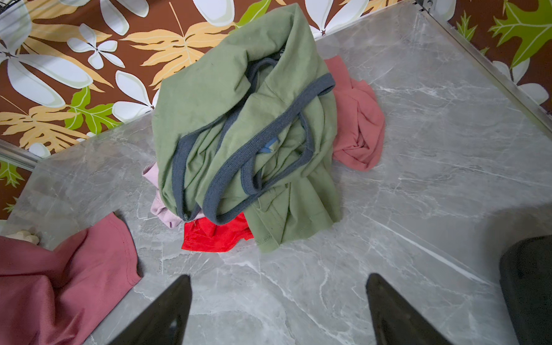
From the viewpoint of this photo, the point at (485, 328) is 20.1cm away.
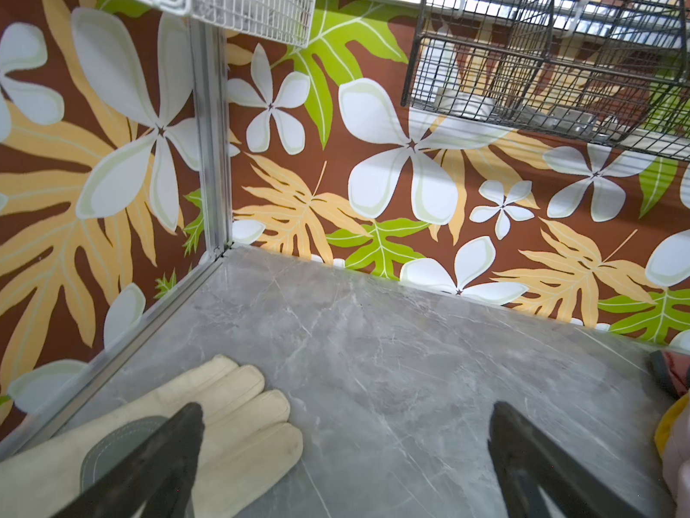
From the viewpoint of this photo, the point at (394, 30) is 38.8cm away.
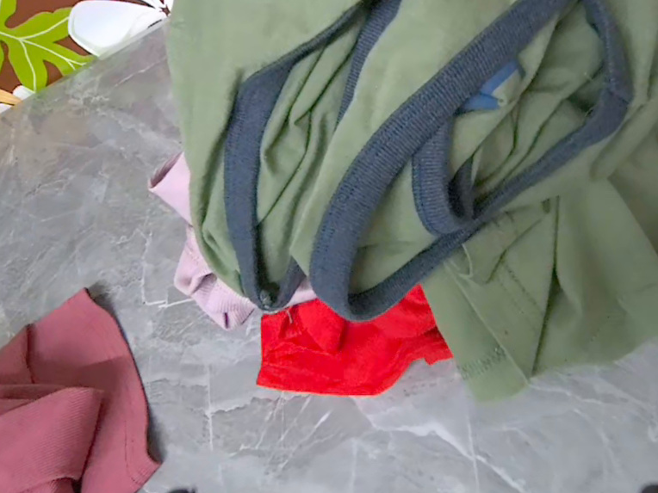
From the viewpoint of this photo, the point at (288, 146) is 25.5cm away.
